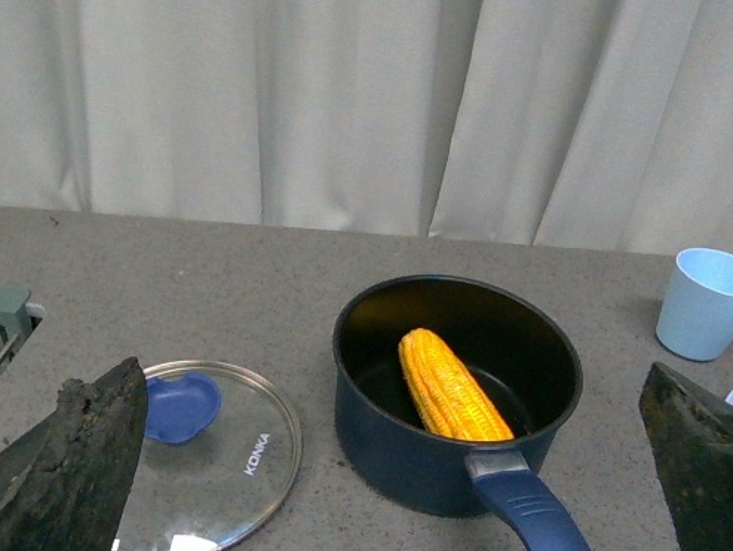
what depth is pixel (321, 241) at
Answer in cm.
68.4
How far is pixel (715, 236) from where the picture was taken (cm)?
71.5
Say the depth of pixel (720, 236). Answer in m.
0.715
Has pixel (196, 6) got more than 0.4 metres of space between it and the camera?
yep
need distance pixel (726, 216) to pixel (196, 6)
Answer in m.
0.623
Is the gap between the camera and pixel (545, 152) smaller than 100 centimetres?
yep
